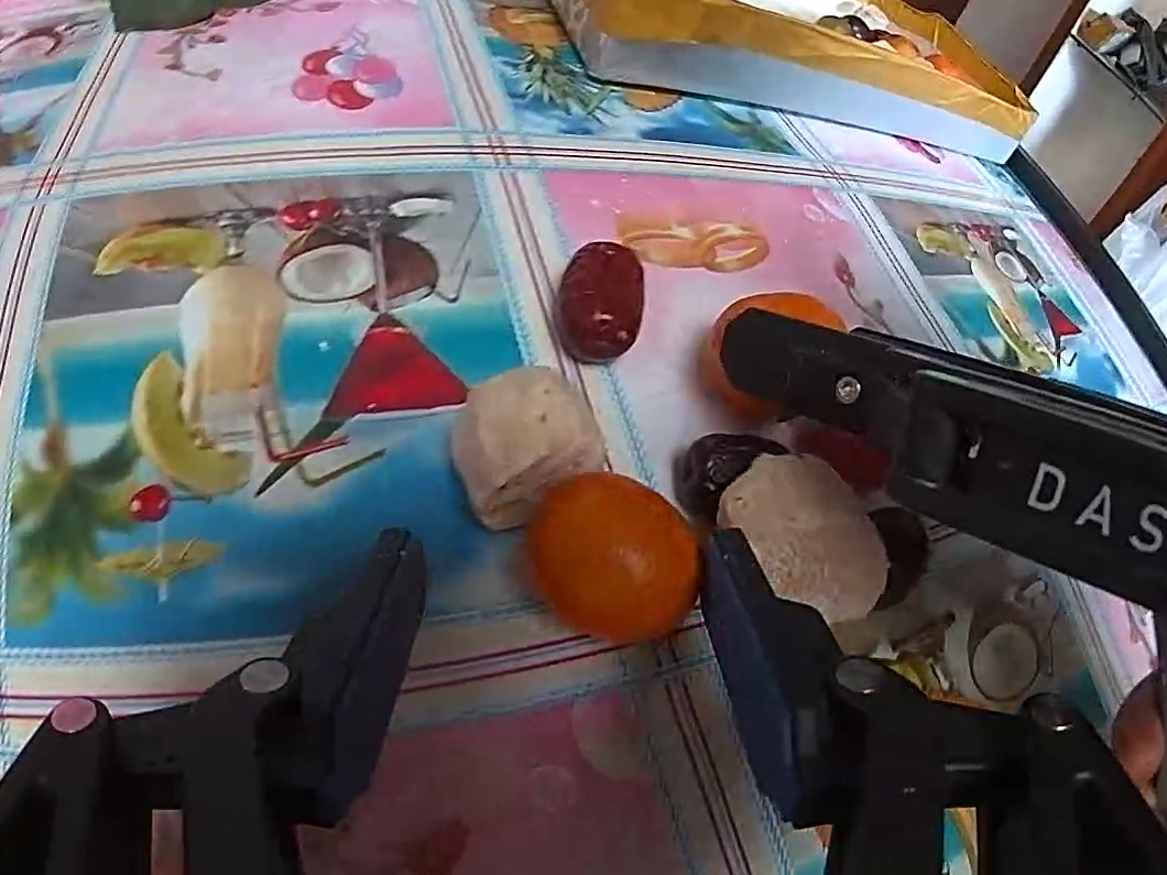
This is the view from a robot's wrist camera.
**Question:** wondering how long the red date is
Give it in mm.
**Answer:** 31

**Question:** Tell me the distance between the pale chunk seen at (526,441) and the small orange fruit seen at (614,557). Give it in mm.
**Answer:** 27

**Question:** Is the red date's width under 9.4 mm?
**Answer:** No

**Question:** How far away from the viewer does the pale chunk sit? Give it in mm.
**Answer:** 121

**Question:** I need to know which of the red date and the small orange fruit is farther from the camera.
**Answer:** red date

